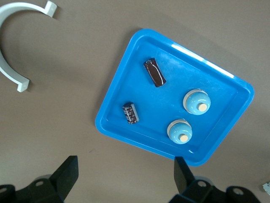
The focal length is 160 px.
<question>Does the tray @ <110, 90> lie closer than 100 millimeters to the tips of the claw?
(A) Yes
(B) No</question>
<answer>(B)</answer>
